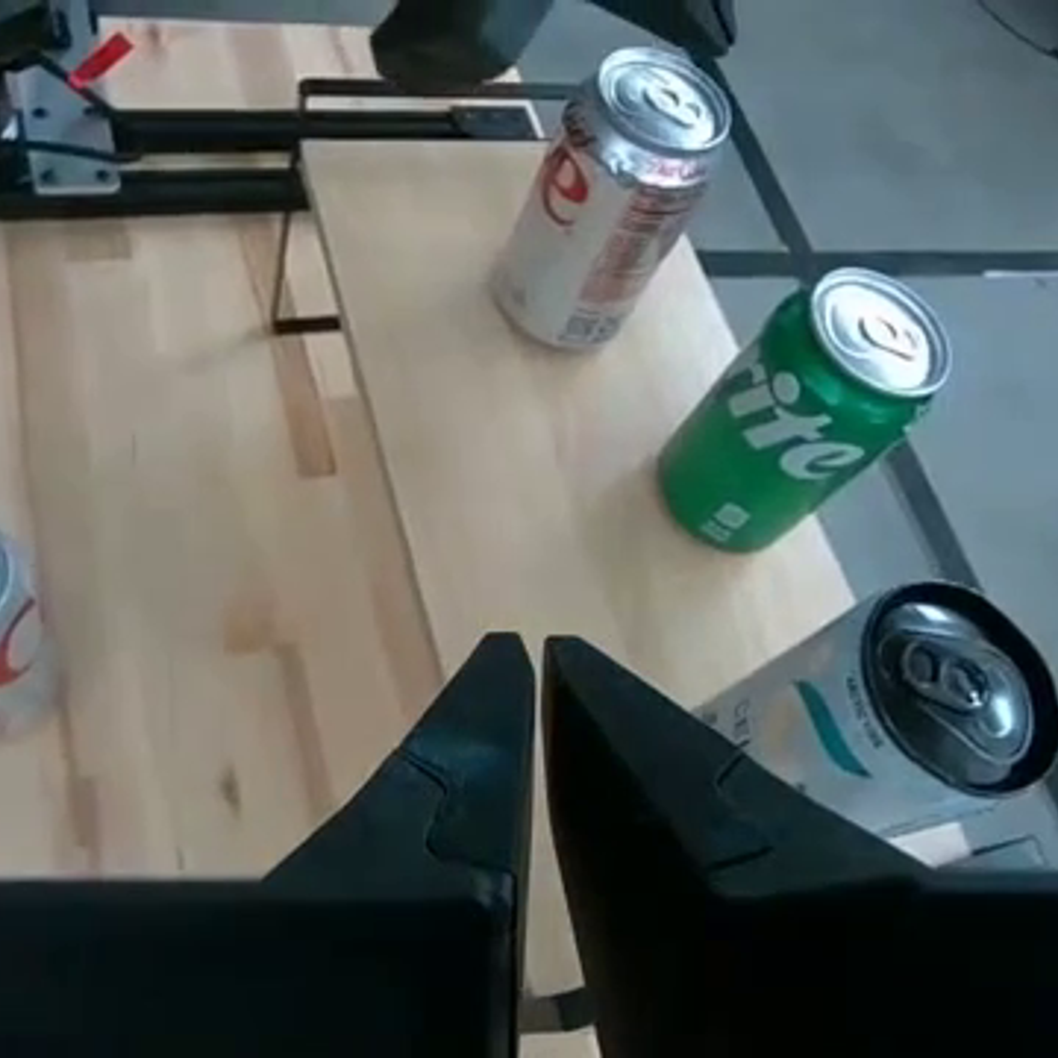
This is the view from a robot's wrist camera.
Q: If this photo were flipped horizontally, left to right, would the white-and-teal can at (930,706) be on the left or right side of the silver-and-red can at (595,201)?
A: Left
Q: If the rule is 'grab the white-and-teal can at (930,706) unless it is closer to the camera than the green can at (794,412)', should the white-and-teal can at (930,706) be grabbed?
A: No
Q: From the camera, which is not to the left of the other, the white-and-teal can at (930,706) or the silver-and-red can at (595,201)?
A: The white-and-teal can
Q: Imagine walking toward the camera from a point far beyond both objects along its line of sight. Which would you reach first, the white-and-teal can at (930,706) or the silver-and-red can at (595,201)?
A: The silver-and-red can
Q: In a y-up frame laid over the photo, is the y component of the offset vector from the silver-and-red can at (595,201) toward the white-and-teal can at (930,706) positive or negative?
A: Negative
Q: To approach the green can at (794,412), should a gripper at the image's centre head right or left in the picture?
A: Right
